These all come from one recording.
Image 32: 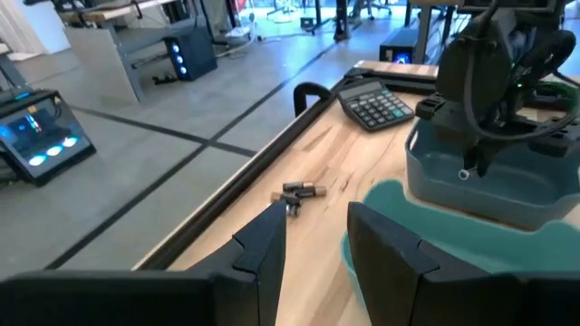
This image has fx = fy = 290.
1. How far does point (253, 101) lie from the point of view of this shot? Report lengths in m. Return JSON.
{"answer_m": 2.65}
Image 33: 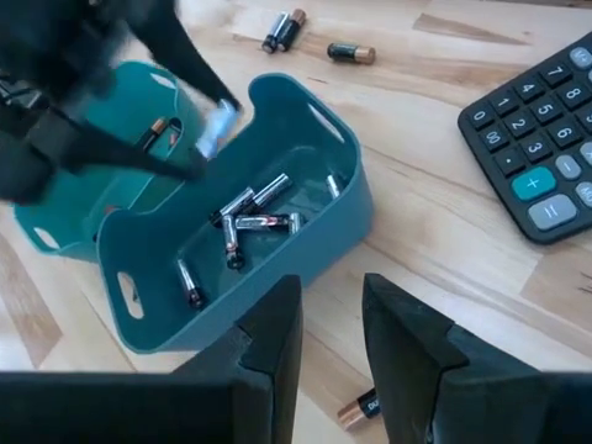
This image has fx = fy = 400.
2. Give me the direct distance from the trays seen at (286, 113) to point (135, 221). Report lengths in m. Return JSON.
{"answer_m": 0.16}
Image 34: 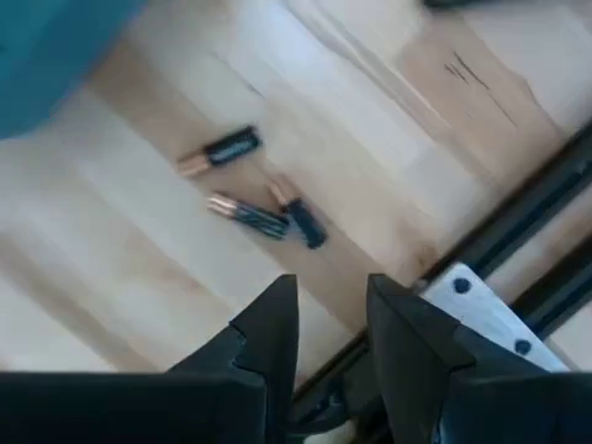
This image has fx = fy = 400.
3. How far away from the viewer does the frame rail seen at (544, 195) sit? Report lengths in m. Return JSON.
{"answer_m": 0.22}
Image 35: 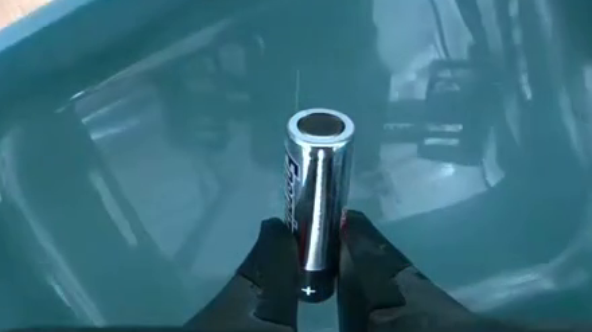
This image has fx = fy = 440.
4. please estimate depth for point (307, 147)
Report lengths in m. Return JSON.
{"answer_m": 0.08}
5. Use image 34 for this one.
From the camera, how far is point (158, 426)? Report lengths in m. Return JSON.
{"answer_m": 0.04}
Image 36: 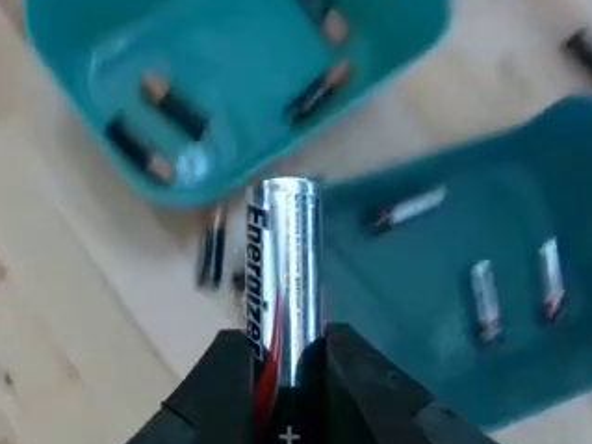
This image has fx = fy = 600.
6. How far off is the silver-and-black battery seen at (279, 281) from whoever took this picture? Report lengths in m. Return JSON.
{"answer_m": 0.10}
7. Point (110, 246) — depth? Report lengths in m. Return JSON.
{"answer_m": 0.35}
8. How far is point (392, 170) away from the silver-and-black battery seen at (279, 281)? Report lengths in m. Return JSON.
{"answer_m": 0.26}
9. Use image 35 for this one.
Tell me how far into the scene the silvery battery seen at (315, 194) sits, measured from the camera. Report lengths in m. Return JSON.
{"answer_m": 0.09}
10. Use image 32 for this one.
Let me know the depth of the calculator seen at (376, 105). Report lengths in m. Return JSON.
{"answer_m": 0.62}
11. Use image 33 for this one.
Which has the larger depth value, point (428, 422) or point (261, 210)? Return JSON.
{"answer": "point (261, 210)"}
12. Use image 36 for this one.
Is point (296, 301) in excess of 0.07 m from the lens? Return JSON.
{"answer": true}
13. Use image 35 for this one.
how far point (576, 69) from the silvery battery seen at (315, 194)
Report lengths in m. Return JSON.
{"answer_m": 0.08}
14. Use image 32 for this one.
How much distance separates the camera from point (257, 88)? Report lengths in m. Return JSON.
{"answer_m": 2.89}
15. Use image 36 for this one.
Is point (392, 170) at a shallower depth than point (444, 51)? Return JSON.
{"answer": true}
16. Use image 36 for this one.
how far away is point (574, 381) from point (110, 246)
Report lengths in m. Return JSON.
{"answer_m": 0.26}
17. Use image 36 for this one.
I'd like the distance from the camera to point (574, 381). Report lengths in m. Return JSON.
{"answer_m": 0.33}
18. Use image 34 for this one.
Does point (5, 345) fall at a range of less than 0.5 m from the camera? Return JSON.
{"answer": true}
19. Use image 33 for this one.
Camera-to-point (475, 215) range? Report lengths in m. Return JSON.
{"answer_m": 0.27}
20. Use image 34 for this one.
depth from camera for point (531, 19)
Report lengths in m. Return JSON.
{"answer_m": 0.22}
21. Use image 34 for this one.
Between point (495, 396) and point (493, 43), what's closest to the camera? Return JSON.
{"answer": "point (495, 396)"}
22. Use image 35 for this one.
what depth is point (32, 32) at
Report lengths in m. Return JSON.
{"answer_m": 0.07}
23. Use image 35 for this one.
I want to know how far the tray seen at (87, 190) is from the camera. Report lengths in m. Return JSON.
{"answer_m": 0.13}
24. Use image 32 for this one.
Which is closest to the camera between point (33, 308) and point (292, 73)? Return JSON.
{"answer": "point (33, 308)"}
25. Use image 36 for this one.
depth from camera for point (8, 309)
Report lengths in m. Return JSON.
{"answer_m": 0.32}
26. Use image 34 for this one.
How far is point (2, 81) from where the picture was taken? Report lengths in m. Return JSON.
{"answer_m": 0.16}
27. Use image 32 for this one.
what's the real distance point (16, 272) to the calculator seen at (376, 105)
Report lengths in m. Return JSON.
{"answer_m": 1.86}
